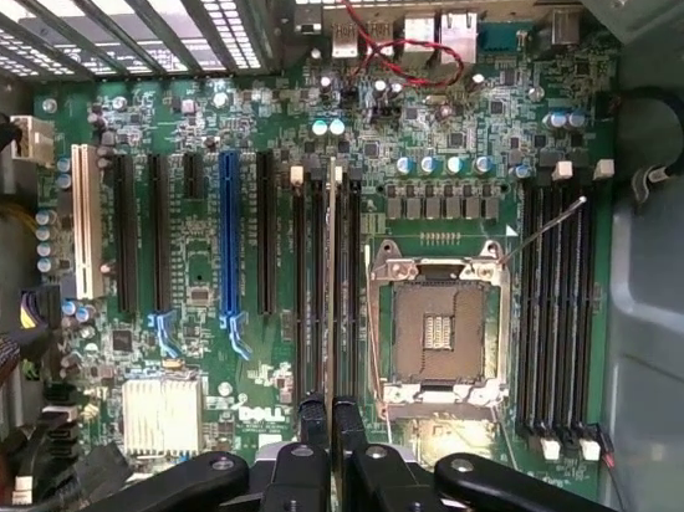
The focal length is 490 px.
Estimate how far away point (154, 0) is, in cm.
18.3
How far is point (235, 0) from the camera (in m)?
0.18
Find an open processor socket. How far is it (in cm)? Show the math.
Pixel: (437, 331)
Edges: (439, 257), (439, 413)
Size in pixels = 413 − 257 = 156 px
True size ≈ 8.6 cm
Depth = focal length × true size ÷ size in pixels = 490 × 8.6 ÷ 156 = 27.0 cm
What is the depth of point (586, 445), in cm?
25.5
